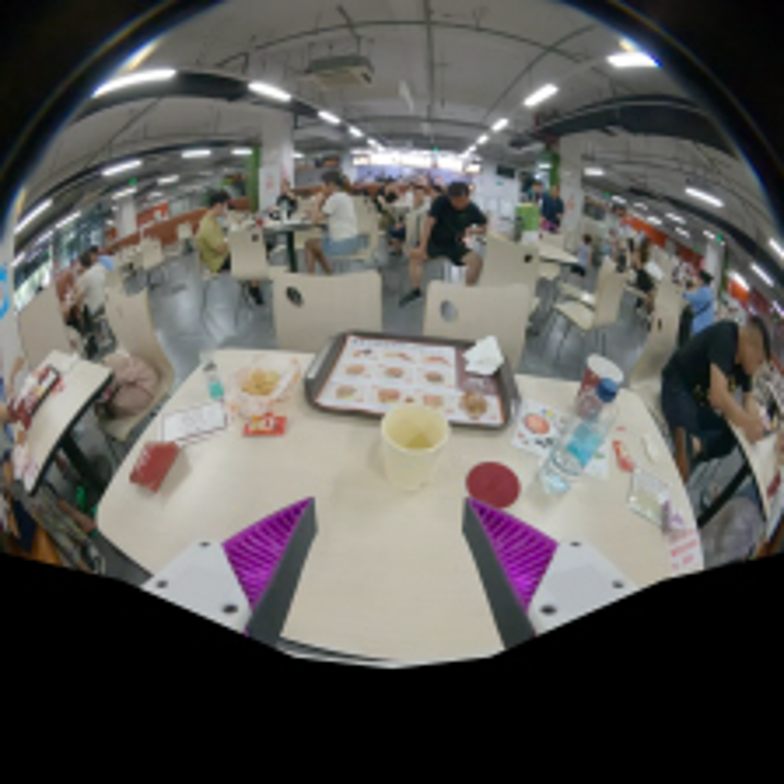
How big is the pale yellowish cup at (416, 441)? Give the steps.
Real size: about 12.2 cm
Endpoints: (416, 404), (416, 488)
Size in pixels = 488 - 404 = 84 px
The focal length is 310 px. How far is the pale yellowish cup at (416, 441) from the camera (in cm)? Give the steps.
Distance from the camera = focal length * real size / size in pixels = 310 * 12.2 / 84 = 45.0 cm
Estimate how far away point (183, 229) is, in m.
4.115
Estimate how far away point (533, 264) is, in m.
1.547
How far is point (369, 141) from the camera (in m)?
5.515
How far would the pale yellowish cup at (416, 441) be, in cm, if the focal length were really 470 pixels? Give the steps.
Distance from the camera = focal length * real size / size in pixels = 470 * 12.2 / 84 = 68.3 cm
